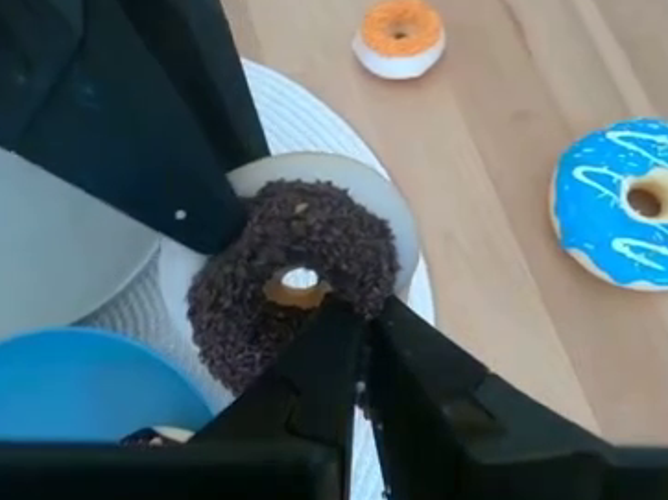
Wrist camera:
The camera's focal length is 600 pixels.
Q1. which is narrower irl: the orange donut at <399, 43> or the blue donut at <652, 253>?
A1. The orange donut

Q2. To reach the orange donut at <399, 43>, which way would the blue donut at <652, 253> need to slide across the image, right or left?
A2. Left

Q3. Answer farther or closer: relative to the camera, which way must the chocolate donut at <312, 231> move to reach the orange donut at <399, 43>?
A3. Farther

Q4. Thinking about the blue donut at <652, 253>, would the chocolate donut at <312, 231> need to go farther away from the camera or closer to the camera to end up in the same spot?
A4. Farther

